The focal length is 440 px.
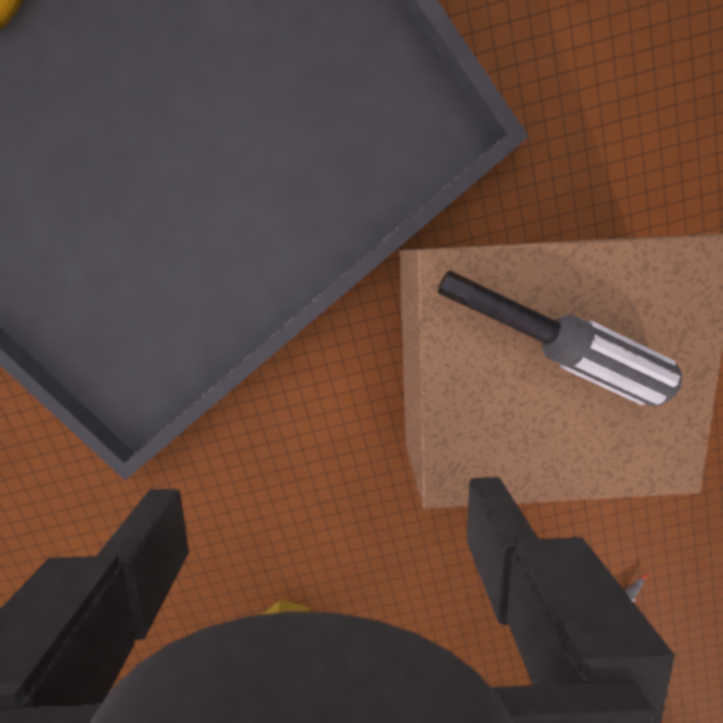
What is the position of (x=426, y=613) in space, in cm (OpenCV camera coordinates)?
(4.0, 15.4, 26.9)

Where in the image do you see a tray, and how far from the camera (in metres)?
[213, 187], 0.205 metres

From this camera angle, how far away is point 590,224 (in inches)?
8.47

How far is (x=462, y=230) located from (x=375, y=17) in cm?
9.8

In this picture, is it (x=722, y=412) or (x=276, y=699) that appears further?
(x=722, y=412)

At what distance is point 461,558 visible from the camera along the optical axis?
260 millimetres

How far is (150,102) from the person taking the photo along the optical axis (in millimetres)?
196

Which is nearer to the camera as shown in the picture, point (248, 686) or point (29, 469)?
point (248, 686)

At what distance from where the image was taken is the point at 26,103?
195mm

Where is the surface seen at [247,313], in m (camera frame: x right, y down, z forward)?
(-0.057, -0.024, 0.220)

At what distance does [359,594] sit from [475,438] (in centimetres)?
15.1

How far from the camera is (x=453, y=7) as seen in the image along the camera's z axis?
0.19 metres

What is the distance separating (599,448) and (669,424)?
0.092 ft

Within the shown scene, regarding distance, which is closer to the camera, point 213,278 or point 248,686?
point 248,686

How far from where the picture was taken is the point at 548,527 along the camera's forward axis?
25.6 cm

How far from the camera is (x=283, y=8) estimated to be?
7.41 inches

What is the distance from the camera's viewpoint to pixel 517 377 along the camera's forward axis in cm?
16.7

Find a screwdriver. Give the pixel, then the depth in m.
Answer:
(577, 344), 0.146 m

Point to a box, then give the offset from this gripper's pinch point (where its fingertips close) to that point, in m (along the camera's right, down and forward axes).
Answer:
(542, 406), offset (0.081, -0.034, 0.025)

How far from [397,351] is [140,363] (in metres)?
0.13
